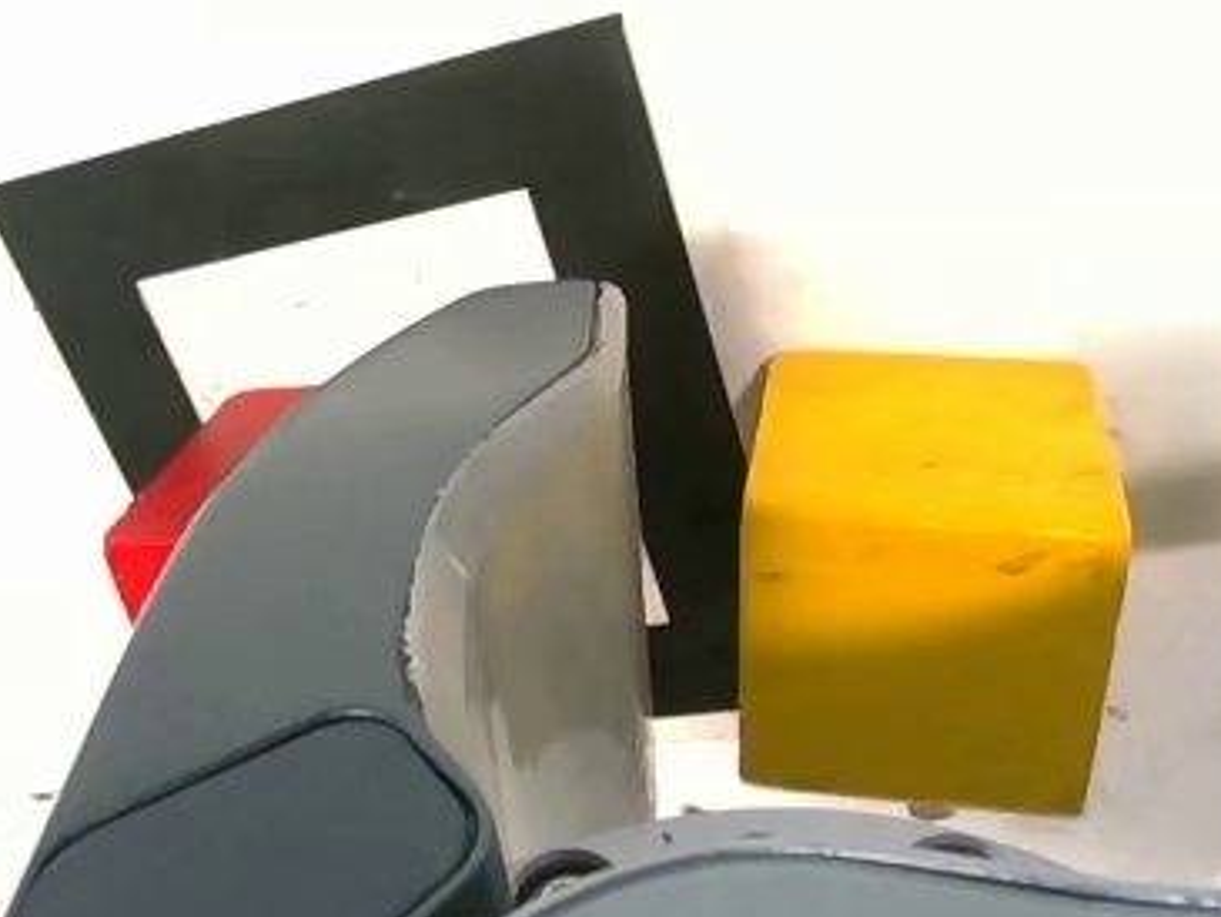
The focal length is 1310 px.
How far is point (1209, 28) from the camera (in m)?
0.143
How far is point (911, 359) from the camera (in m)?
0.166
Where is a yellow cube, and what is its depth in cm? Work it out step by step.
Position in the image: (931, 573)
Edges: (740, 578), (1124, 587)
Span in the image = √((1124 − 740)² + (587 − 578)²) = 384 px
Physical span ≈ 4.0 cm
Depth = focal length × physical span / span in the image = 1310 × 4.0 / 384 = 13.6 cm
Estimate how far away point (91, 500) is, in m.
0.208
